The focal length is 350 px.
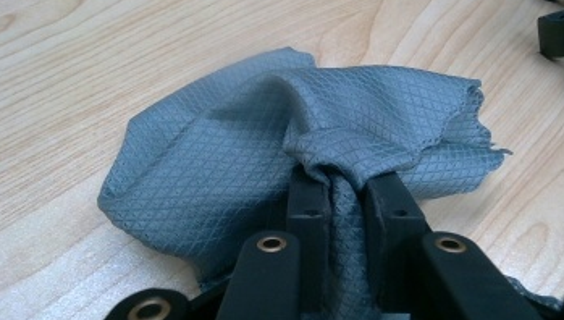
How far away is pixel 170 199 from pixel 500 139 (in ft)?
0.48

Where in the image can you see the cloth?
(311,122)

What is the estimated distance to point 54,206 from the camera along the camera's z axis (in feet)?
0.40

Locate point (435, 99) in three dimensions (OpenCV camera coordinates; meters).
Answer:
(0.052, -0.021, 0.115)

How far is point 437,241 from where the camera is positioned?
6.8 cm

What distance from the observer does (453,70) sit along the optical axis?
0.579 ft

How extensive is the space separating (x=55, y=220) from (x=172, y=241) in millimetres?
53

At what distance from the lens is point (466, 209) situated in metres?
0.14

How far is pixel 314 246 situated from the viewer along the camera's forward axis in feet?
0.24

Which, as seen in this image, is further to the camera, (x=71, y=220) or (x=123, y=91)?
(x=123, y=91)

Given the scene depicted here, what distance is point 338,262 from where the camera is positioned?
3.33 inches

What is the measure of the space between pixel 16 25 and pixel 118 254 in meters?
0.12

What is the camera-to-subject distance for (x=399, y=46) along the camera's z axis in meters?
0.18

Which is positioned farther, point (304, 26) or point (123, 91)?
point (304, 26)

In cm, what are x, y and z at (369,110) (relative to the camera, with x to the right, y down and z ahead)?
(2.8, -1.6, 10.9)

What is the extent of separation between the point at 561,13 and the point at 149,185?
0.21 metres

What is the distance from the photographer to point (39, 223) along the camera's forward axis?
0.12m

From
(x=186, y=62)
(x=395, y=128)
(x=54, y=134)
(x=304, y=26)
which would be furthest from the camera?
(x=304, y=26)
